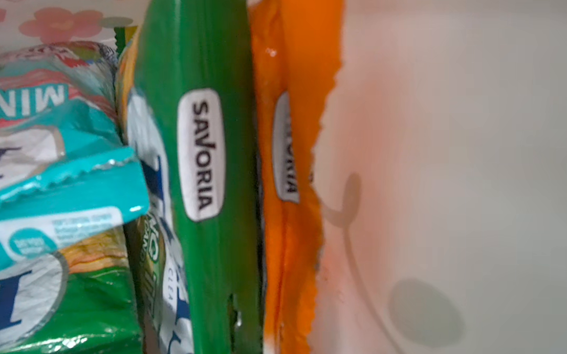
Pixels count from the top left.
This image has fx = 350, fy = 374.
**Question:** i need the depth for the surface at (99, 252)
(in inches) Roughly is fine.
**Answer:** about 4 inches

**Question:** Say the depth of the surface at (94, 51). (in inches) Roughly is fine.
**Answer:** about 6 inches

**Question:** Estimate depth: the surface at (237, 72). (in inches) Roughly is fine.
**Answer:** about 3 inches

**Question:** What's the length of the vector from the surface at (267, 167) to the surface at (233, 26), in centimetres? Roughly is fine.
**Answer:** about 3 centimetres

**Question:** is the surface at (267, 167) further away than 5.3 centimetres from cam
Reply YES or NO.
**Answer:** YES

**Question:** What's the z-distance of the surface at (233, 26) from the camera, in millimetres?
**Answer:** about 75 millimetres

